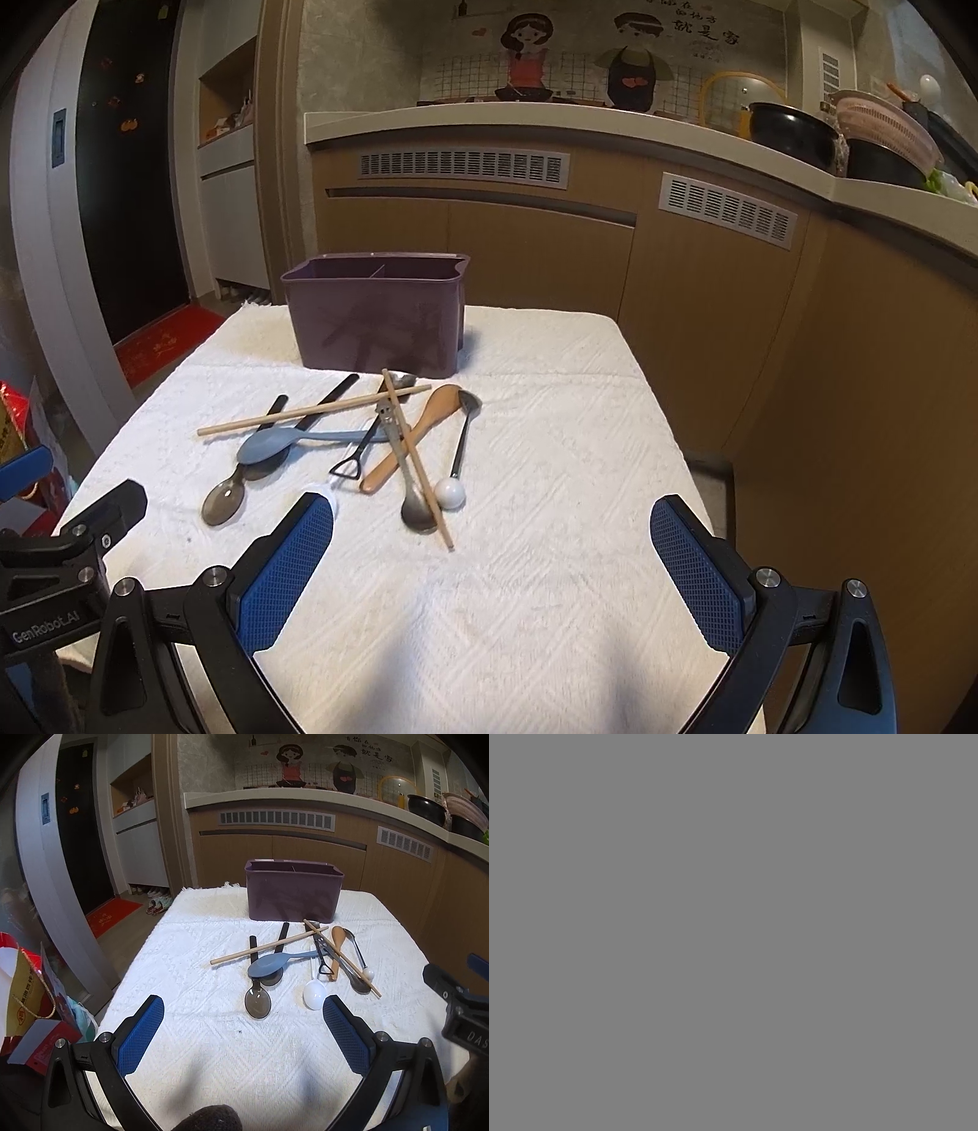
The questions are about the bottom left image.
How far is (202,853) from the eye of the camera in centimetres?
103.5

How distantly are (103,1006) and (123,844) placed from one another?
5.589 feet

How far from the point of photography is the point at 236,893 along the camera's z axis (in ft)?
1.602

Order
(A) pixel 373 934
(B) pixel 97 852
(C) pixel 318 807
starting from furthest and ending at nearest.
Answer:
(B) pixel 97 852
(C) pixel 318 807
(A) pixel 373 934

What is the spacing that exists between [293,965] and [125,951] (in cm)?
123.5

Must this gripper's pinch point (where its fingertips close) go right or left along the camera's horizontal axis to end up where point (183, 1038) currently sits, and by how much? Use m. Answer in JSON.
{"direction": "left", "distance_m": 0.072}

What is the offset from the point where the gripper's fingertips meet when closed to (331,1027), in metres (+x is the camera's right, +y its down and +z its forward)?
(0.051, 0.014, -0.040)

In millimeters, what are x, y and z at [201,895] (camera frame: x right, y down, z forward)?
(-115, -125, 491)

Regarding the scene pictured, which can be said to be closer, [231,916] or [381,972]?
[381,972]

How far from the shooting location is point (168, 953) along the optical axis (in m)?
0.316

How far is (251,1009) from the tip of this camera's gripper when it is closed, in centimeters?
10.3

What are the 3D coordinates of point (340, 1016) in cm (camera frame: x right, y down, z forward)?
(4.9, 3.8, 8.2)

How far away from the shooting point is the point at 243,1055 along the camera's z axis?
0.179 metres

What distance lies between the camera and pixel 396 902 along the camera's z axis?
660 millimetres

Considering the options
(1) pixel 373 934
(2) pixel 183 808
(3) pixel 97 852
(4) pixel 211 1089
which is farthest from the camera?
(3) pixel 97 852

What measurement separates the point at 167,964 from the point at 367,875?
2.802ft

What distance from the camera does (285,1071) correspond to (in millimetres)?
161

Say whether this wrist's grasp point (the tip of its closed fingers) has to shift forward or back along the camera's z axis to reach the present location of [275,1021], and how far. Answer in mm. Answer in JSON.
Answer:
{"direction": "forward", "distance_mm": 81}

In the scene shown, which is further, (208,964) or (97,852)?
(97,852)

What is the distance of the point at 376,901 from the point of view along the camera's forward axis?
447mm

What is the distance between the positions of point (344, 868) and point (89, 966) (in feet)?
4.140

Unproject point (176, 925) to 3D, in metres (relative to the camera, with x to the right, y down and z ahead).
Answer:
(-0.144, -0.033, 0.384)

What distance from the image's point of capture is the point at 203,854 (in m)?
1.036

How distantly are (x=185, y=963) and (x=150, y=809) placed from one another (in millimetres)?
1566

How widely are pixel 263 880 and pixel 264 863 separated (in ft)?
0.254

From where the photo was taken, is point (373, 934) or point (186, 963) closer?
point (186, 963)

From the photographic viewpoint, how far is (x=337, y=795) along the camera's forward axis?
1.685 feet
